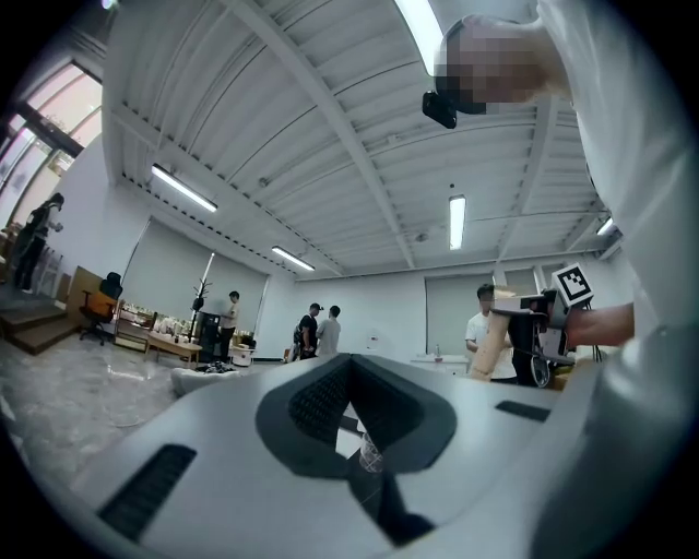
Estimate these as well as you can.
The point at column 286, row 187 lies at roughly 206cm from the camera.
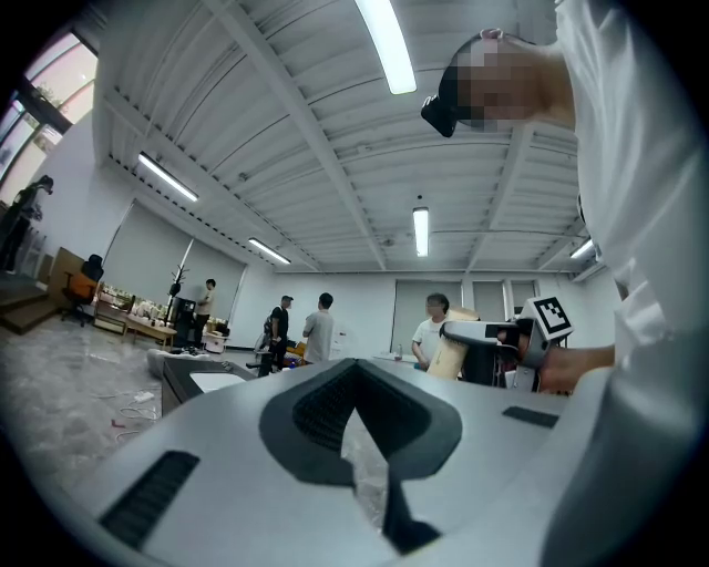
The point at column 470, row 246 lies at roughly 280cm from the camera.
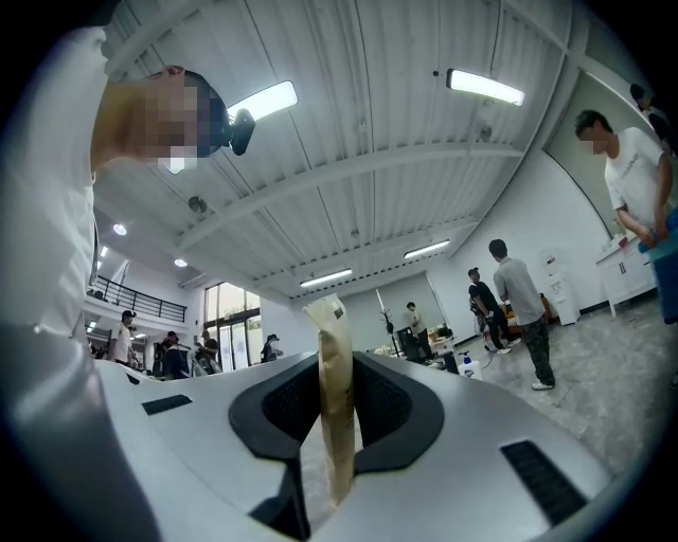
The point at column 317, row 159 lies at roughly 148cm from the camera.
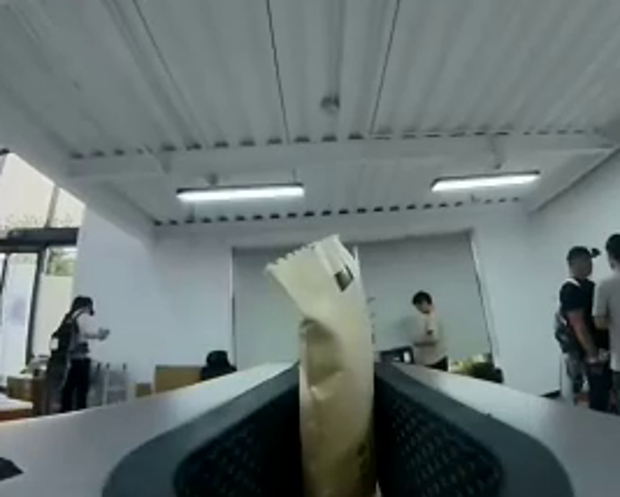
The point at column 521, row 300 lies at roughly 430cm from the camera.
